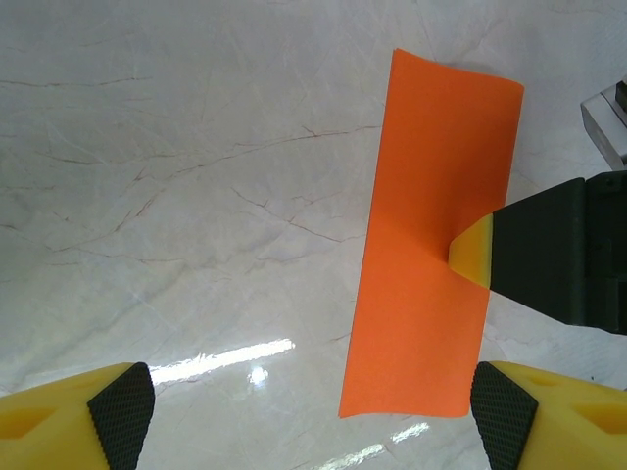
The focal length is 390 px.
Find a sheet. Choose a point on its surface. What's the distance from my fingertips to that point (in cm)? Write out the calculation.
Where the fingertips would meet: pixel (311, 381), depth ~ 9.3 cm
Sheet: pixel (421, 244), depth ~ 21.7 cm
Forward = object depth - fingertip depth = 21.7 - 9.3 = 12.4 cm
Right of the fingertips ~ 6.3 cm
Down from the fingertips ~ -3.1 cm
Distance = sqrt(forward**2 + right**2 + down**2) = sqrt(12.4**2 + 6.3**2 + (-3.1)**2) = 14.2 cm
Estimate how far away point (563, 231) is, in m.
0.155
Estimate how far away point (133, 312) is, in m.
0.137
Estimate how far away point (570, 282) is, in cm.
15.0
